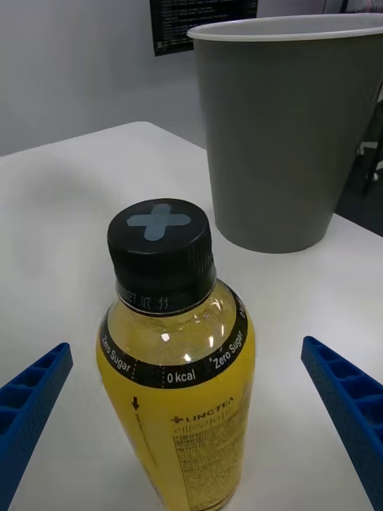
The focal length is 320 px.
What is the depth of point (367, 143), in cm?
226.2
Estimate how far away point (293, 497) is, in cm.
20.5
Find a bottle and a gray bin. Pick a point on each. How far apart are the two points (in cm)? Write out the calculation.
Bottle: pixel (171, 351), depth ≈ 9.8 cm
Gray bin: pixel (279, 136), depth ≈ 28.8 cm
Offset across the image ≈ 16.7 cm
Depth offset = 28.8 - 9.8 = 19.0 cm
Total distance = sqrt(offset across the image^2 + depth offset^2) = sqrt(16.7^2 + 19.0^2) = 25.3 cm
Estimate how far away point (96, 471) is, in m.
0.222
